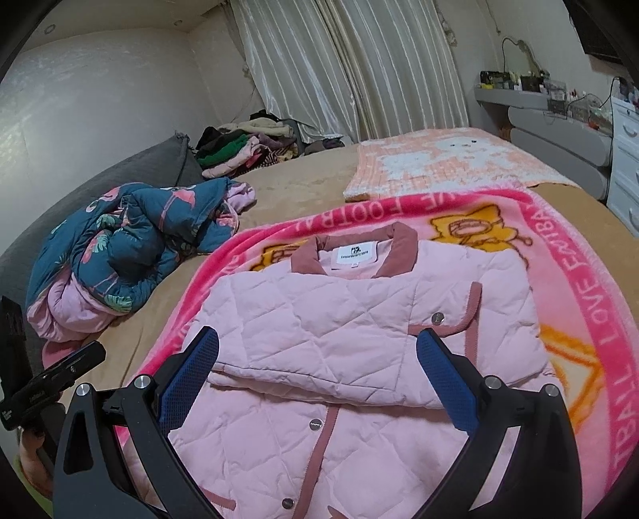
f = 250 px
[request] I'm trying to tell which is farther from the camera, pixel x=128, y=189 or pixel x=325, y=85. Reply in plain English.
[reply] Of pixel x=128, y=189 and pixel x=325, y=85, the one farther from the camera is pixel x=325, y=85.
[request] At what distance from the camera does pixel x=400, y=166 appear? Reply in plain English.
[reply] In camera coordinates, pixel x=400, y=166 has a depth of 33.6 inches.
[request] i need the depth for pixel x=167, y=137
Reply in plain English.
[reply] In this image, the depth of pixel x=167, y=137 is roughly 70.4 inches.
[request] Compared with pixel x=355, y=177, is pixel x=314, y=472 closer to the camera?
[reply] Yes.
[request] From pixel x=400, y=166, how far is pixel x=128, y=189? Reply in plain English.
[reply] Going straight from pixel x=400, y=166 to pixel x=128, y=189 covers 45.9 inches.
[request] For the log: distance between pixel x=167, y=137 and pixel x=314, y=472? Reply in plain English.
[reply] The vector from pixel x=167, y=137 to pixel x=314, y=472 has a length of 100.7 inches.
